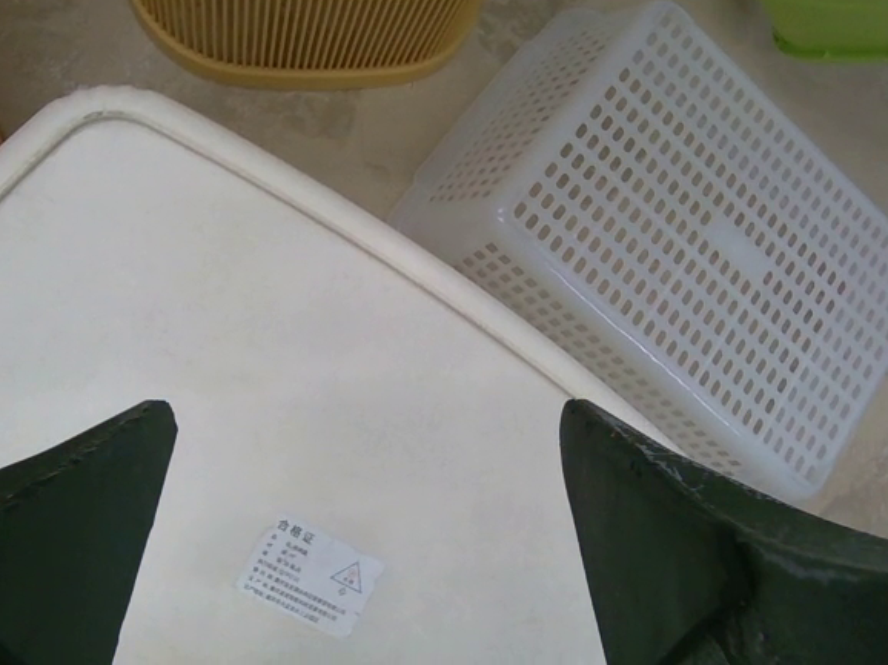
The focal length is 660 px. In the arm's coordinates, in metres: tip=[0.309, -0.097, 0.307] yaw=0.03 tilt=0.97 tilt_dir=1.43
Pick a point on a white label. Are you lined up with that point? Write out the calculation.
White label: at (309, 576)
Going straight down, the gripper lands at: (315, 397)
Gap right in the picture ≈ 0.000 m
Gap up in the picture ≈ -0.066 m
Picture right, in the arm's axes = (cos(yaw), sin(yaw)) = (cos(0.03), sin(0.03)) = (1.000, 0.030)
Picture up, in the arm's axes = (-sin(yaw), cos(yaw)) = (-0.030, 1.000)
Move = gap right × picture right + gap up × picture up = 0.000 × (1.000, 0.030) + (-0.066) × (-0.030, 1.000) = (0.002, -0.066) m
Target = tip + move = (0.309, -0.097) + (0.002, -0.066) = (0.311, -0.163) m
Length of the move = √(0.002² + (-0.066)²) = 0.066 m
Lined up (within 0.02 m)? 0.066 ≥ 0.02, so no
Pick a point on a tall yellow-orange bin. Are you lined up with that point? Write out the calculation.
Tall yellow-orange bin: at (286, 8)
Going straight down, the gripper lands at: (315, 397)
Gap right in the picture ≈ -0.009 m
Gap up in the picture ≈ 0.207 m
Picture right, in the arm's axes = (cos(yaw), sin(yaw)) = (cos(0.03), sin(0.03)) = (1.000, 0.030)
Picture up, in the arm's axes = (-sin(yaw), cos(yaw)) = (-0.030, 1.000)
Move = gap right × picture right + gap up × picture up = -0.009 × (1.000, 0.030) + 0.207 × (-0.030, 1.000) = (-0.015, 0.207) m
Target = tip + move = (0.309, -0.097) + (-0.015, 0.207) = (0.294, 0.110) m
Length of the move = √((-0.015)² + 0.207²) = 0.208 m
Lined up (within 0.02 m)? 0.208 ≥ 0.02, so no
